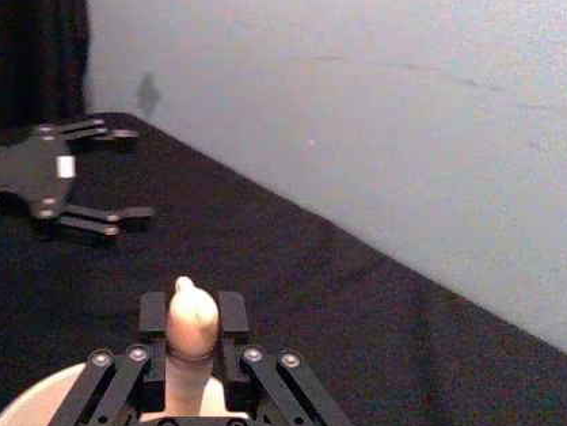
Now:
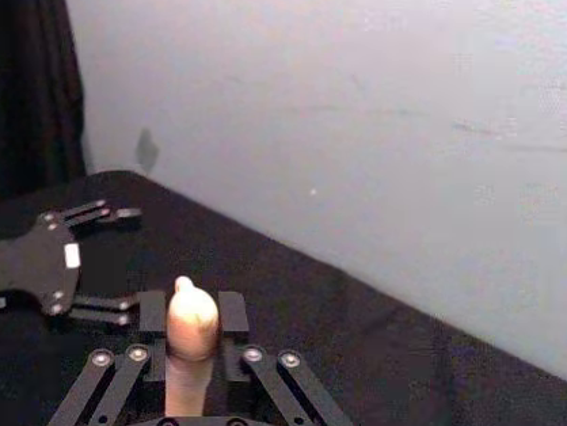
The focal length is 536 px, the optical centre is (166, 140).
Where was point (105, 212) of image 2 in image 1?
[102, 130]
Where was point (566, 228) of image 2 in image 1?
[560, 190]
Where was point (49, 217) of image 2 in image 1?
[45, 129]
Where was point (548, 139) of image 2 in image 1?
[556, 98]
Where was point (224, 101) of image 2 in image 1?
[232, 45]
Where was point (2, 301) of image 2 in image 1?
out of view
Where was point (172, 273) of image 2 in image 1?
[163, 210]
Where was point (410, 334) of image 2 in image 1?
[391, 285]
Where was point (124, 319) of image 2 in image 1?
[112, 230]
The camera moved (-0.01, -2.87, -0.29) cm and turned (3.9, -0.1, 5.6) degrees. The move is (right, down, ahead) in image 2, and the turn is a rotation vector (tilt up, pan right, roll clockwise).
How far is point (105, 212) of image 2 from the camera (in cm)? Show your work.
Same point in image 1: (102, 130)
Lens distortion: small
Without the rotation = (102, 130) rotated by (-3.9, 0.1, -5.6) degrees = (104, 173)
Shift in y = 173 - 212 = -39 px
Pixels from centre = 173 - 140 = 33 px
Depth = (focal length × move down - pixels from centre × move ahead) / shift = (536 × (-2.87) - 33 × (-0.29)) / (-39) = (-1538.32 - (-9.57)) / (-39) = -1528.75 / (-39) = 39.2 cm
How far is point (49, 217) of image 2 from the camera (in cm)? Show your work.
Same point in image 1: (45, 129)
Lens distortion: small
Without the rotation = (45, 129) rotated by (-3.9, 0.1, -5.6) degrees = (47, 177)
Shift in y = 177 - 217 = -40 px
Pixels from centre = 177 - 140 = 37 px
Depth = (focal length × move down - pixels from centre × move ahead) / shift = (536 × (-2.87) - 37 × (-0.29)) / (-40) = (-1538.32 - (-10.73)) / (-40) = -1527.59 / (-40) = 38.2 cm
